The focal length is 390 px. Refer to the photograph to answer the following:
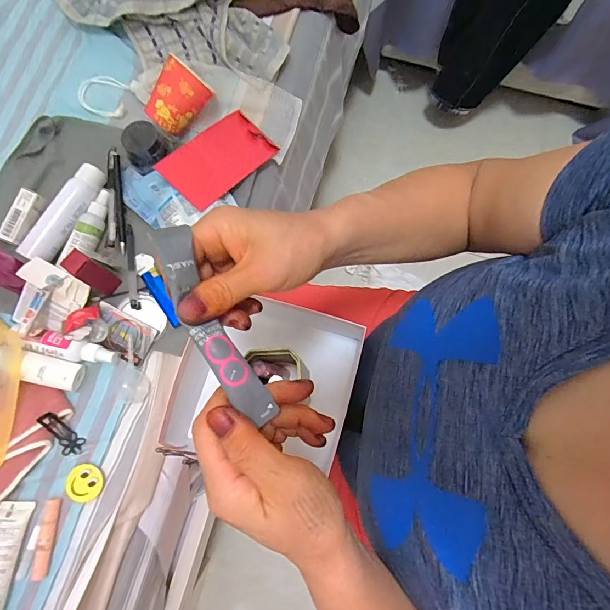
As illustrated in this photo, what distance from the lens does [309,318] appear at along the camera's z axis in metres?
0.546

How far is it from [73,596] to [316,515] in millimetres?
411

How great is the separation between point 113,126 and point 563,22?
3.308 ft

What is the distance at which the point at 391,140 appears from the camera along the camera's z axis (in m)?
1.199

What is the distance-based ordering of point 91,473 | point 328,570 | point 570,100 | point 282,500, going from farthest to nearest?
point 570,100 > point 91,473 > point 328,570 > point 282,500

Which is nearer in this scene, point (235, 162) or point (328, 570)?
point (328, 570)

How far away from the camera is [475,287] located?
0.923ft

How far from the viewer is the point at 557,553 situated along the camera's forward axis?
0.188 meters

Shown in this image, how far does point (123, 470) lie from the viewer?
481 millimetres

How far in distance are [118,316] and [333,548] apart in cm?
40.1

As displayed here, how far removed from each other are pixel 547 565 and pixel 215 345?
207 mm

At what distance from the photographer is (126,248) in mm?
532

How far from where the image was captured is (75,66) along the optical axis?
59.8 centimetres

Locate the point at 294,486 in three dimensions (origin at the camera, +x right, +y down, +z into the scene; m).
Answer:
(-0.006, 0.097, 0.208)

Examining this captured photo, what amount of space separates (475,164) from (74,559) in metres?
0.607

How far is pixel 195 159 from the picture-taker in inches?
20.91

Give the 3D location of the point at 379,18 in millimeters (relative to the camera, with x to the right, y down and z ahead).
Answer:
(186, -711, 964)

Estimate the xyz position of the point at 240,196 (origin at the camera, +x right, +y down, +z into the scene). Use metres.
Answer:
(-0.092, -0.155, 0.552)

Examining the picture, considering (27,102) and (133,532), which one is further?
(27,102)

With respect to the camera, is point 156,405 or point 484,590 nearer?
point 484,590

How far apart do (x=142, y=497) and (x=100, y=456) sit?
0.241ft

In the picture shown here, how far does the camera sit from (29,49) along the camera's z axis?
0.612 meters

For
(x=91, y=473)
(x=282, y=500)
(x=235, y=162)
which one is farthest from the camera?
(x=235, y=162)
